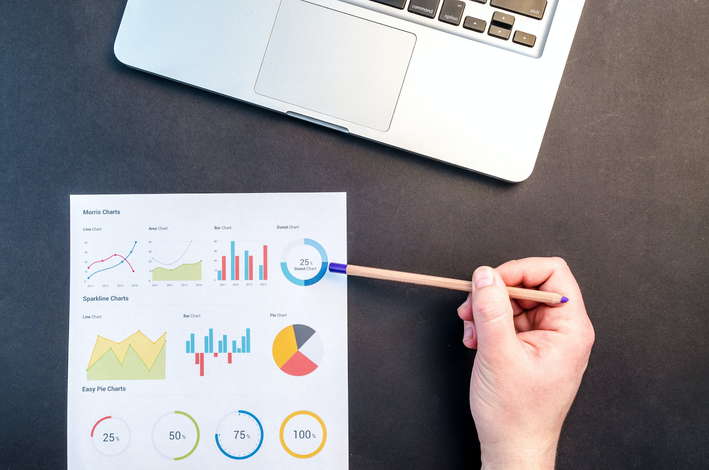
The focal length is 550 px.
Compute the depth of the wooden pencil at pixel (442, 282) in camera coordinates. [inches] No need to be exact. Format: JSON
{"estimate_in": 16}
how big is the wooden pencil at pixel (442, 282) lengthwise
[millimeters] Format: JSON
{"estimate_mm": 175}
